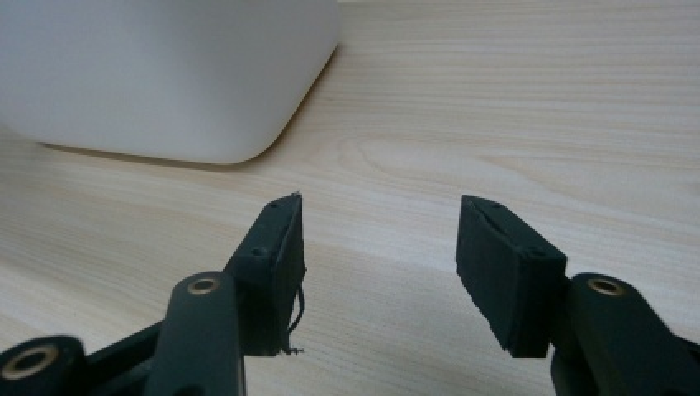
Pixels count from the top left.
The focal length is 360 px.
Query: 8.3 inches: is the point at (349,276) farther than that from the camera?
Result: no
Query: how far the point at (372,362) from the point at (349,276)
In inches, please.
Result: 1.5 inches
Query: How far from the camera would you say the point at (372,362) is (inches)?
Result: 5.3 inches
